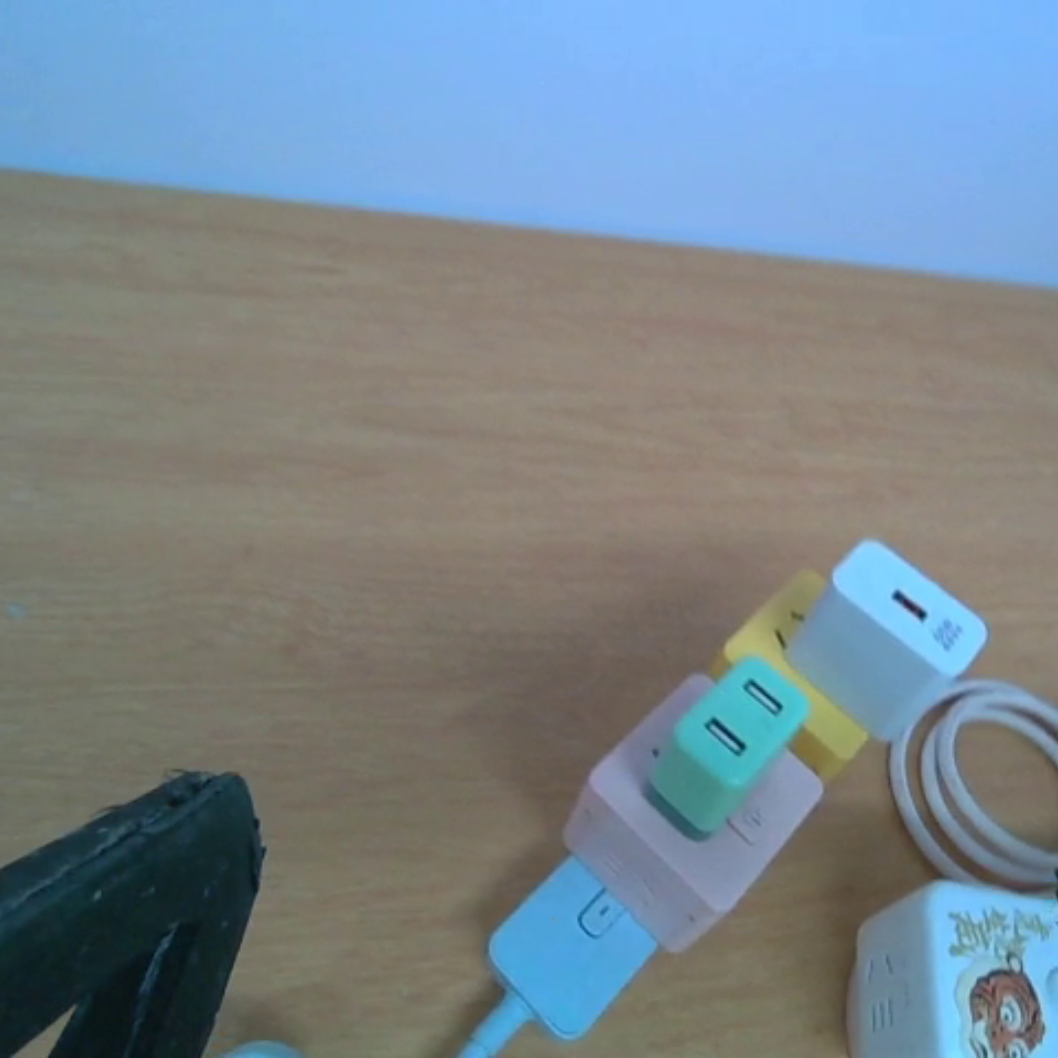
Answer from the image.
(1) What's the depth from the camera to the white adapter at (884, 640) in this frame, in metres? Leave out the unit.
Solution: 0.272
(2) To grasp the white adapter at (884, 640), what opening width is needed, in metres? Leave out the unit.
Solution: 0.048
